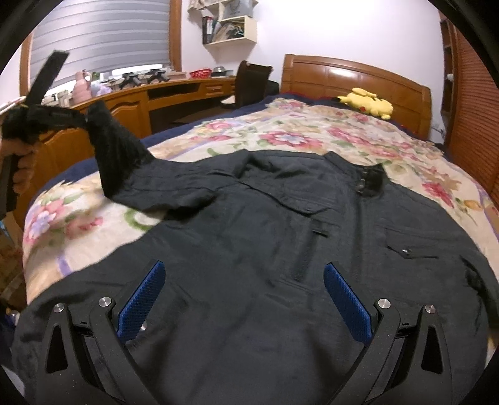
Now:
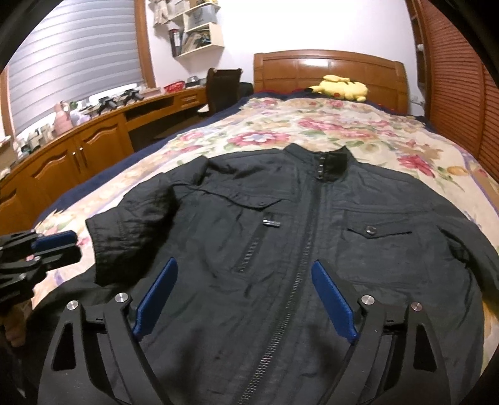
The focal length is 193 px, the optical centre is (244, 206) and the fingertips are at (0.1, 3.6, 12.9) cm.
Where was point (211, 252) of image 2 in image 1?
[263, 254]
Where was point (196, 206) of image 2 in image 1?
[241, 201]
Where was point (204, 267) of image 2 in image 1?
[257, 271]
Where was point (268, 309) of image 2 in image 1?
[330, 322]
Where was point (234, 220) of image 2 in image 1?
[283, 222]
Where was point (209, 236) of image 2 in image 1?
[259, 236]
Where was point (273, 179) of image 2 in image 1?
[318, 186]
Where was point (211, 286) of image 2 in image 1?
[268, 294]
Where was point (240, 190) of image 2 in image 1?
[285, 191]
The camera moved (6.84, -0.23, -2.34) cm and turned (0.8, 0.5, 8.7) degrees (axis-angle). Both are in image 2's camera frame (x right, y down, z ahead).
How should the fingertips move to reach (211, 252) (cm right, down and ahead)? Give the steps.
In image 1: (263, 254)
Lens distortion: small
Without the rotation = (263, 254) rotated by (-0.8, -0.5, -8.7) degrees = (269, 253)
Parallax in x = 269 - 211 = 58 px
Pixels from centre = 269 - 244 = 25 px
Depth = (focal length * move right - pixels from centre * move ahead) / parallax = (193 * 6.84 - 25 * (-2.34)) / 58 = (1320.12 - (-58.5)) / 58 = 1378.62 / 58 = 23.8 cm
Right of the camera: about -4.2 cm
Down from the camera: about 5.8 cm
From the fingertips = (right, down, depth) - fingertips = (-4.2, 5.8, 23.8) - (0.1, 3.6, 12.9) = (-4.3, 2.2, 10.9) cm
Would closing now pinch that exact spot? no
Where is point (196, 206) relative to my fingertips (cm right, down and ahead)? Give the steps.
In image 1: (241, 201)
Lens distortion: small
Without the rotation = (241, 201) rotated by (-0.8, -0.5, -8.7) degrees = (239, 204)
Parallax in x = 239 - 196 = 43 px
Pixels from centre = 239 - 244 = -5 px
Depth = (focal length * move right - pixels from centre * move ahead) / parallax = (193 * 6.84 - (-5) * (-2.34)) / 43 = (1320.12 - 11.7) / 43 = 1308.42 / 43 = 30.4 cm
Right of the camera = (x - centre x) * depth / focal length = (196 - 244) * 30.4 / 193 = -7.6 cm
Down from the camera = (y - centre y) * depth / focal length = (206 - 206) * 30.4 / 193 = 0.0 cm
From the fingertips = (right, down, depth) - fingertips = (-7.6, 0.0, 30.4) - (0.1, 3.6, 12.9) = (-7.7, -3.6, 17.5) cm
Would closing now pinch that exact spot? no
